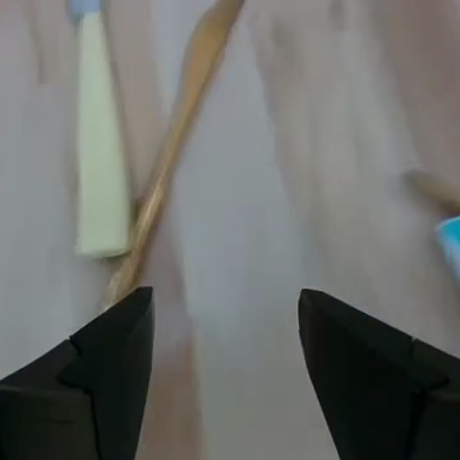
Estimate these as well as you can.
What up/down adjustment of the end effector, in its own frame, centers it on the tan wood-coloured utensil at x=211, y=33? The up/down offset of the tan wood-coloured utensil at x=211, y=33 from the tool axis, in the gripper's frame, is 7.6 cm up.
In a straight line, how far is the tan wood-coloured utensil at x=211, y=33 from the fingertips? About 13.0 cm from the tan wood-coloured utensil at x=211, y=33.
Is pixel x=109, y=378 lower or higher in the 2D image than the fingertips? In the 2D image, pixel x=109, y=378 appears lower than the fingertips.
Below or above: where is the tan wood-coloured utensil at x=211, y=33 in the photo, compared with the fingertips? In the photo, the tan wood-coloured utensil at x=211, y=33 is above the fingertips.
